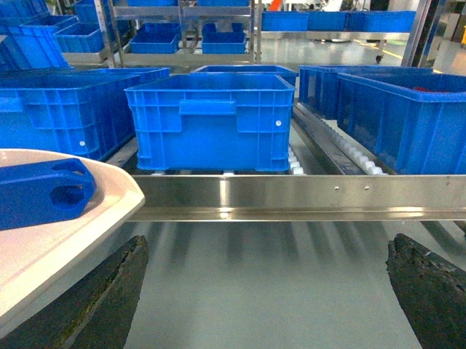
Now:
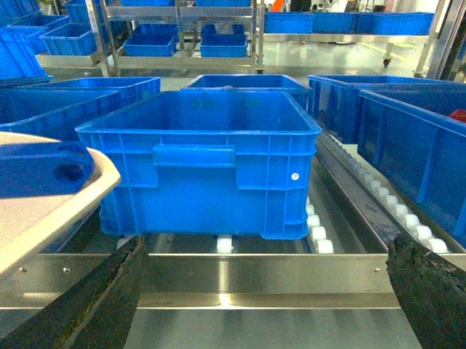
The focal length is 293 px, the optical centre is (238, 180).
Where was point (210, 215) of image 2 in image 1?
[217, 154]
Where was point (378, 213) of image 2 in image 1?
[343, 156]
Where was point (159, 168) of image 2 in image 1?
[182, 116]
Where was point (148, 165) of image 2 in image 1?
[174, 115]
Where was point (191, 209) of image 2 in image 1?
[204, 148]
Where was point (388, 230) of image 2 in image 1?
[347, 164]
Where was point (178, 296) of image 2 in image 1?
[195, 210]
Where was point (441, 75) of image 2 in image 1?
[412, 64]
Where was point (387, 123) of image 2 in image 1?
[357, 97]
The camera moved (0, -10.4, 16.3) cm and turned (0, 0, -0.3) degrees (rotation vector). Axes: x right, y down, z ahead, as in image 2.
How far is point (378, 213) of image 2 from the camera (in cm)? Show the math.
Same point in image 1: (343, 156)
Lens distortion: small
Corrected for the turn = (343, 156) rotated by (0, 0, 0.3) degrees = (343, 157)
Shift in y = 157 - 213 = -56 px
Pixels from centre = 157 - 180 = -23 px
Depth = (focal length * move down - pixels from centre * move ahead) / shift = (293 * (-10.4) - (-23) * 16.3) / (-56) = (-3047.2 - (-374.9)) / (-56) = -2672.3 / (-56) = 47.7 cm
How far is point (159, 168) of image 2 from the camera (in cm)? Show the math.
Same point in image 1: (182, 116)
Lens distortion: small
Corrected for the turn = (182, 116) rotated by (0, 0, 0.3) degrees = (182, 116)
Shift in y = 116 - 168 = -52 px
Pixels from centre = 116 - 180 = -64 px
Depth = (focal length * move down - pixels from centre * move ahead) / shift = (293 * (-10.4) - (-64) * 16.3) / (-52) = (-3047.2 - (-1043.2)) / (-52) = -2004 / (-52) = 38.5 cm
